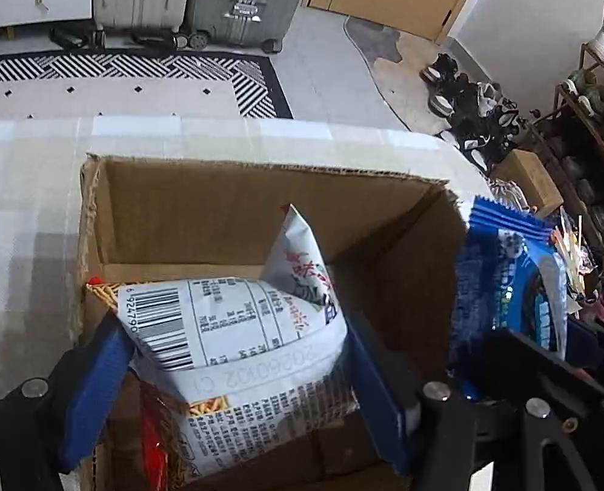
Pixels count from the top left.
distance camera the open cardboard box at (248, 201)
20.8 cm

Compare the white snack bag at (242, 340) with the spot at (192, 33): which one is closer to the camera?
the white snack bag at (242, 340)

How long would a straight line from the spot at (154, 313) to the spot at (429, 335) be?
19.5 cm

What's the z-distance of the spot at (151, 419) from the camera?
10.3 cm

